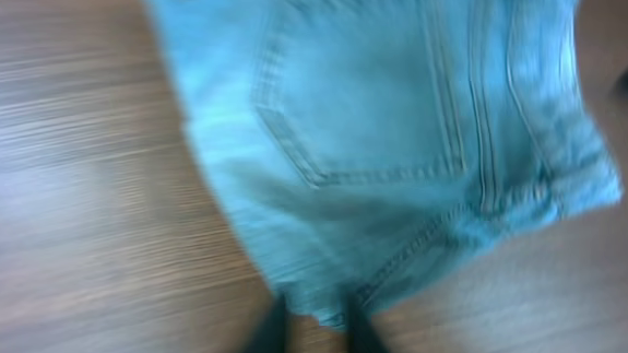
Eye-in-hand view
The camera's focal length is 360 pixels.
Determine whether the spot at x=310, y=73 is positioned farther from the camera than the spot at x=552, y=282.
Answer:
No.
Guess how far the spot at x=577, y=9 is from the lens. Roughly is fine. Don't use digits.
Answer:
Thirty-two centimetres.
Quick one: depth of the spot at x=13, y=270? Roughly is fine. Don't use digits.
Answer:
Twenty-three centimetres.
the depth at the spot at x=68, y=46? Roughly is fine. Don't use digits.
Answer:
Twenty-three centimetres.
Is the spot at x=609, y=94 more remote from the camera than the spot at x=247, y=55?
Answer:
Yes.
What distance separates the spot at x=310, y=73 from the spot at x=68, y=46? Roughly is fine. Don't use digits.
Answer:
Sixteen centimetres.
